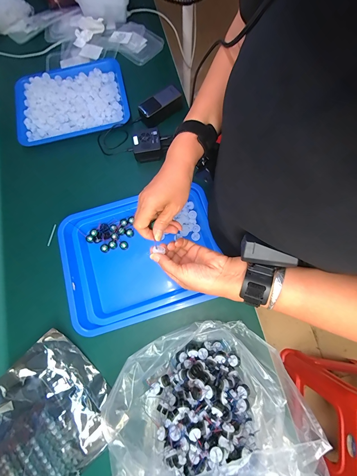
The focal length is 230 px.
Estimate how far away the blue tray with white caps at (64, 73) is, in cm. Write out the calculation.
Endpoints: (16, 115), (126, 92)
Physical size ≈ 33.7 cm
Size in pixels = √((126 − 16)² + (115 − 92)²) = 112 px
Depth = focal length × physical size / size in pixels = 230 × 33.7 / 112 = 69.2 cm
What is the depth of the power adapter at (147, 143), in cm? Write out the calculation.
Endpoints: (147, 128), (147, 162)
Physical size ≈ 9.5 cm
Size in pixels = 162 − 128 = 34 px
Depth = focal length × physical size / size in pixels = 230 × 9.5 / 34 = 64.3 cm
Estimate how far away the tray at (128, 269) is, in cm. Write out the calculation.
Endpoints: (64, 283), (214, 240)
Physical size ≈ 38.4 cm
Size in pixels = √((214 − 64)² + (283 − 240)²) = 156 px
Depth = focal length × physical size / size in pixels = 230 × 38.4 / 156 = 56.6 cm
